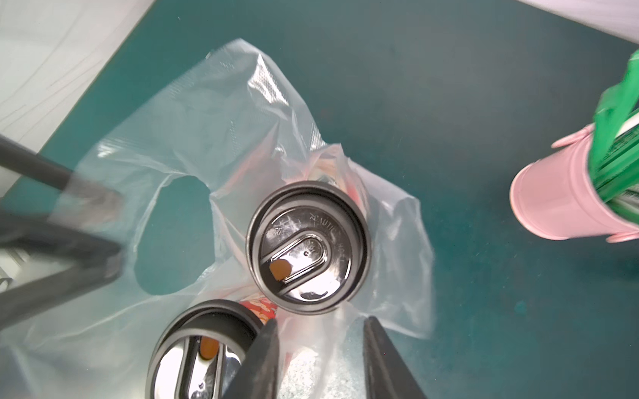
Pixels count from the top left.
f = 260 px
Input: Can you tell how far the point at 531,141 is from the camera?
Output: 0.348 m.
Input: What distance separates the point at 449,199 from the camera?
Output: 0.347 m.
Input: What is the true 3D distance from the point at 485,273 to the point at 274,26?
Output: 0.473 m.
Input: What distance is the point at 274,26 from the camera at?
Output: 0.429 m.
Input: Please give distance of the point at 428,280 from the point at 531,141.
Output: 0.224 m.
Input: Would the point at 92,376 be more than 0.14 m from the camera in this shot?
Output: Yes.
Input: How far off is the point at 485,273 from whoever took this picture?
Output: 0.325 m.
Input: How far away from the viewer does the point at 468,19 sit?
Output: 0.390 m.
